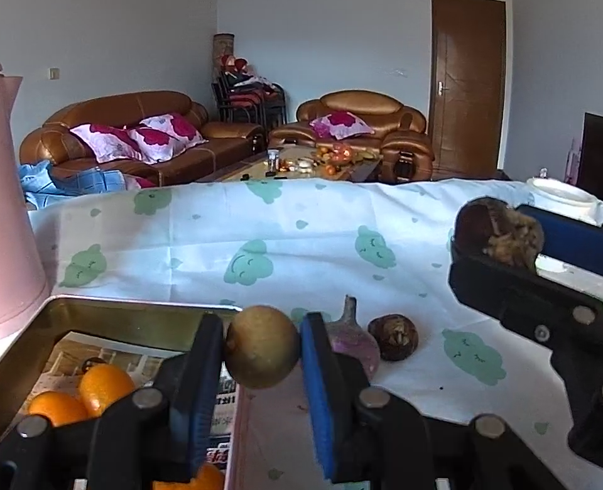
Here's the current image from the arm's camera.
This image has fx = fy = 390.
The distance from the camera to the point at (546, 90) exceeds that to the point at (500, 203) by 2.6 m.
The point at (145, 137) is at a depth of 2.5 m.
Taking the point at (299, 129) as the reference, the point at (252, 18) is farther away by 0.6 m.
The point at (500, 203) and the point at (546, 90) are 3.6 m apart.
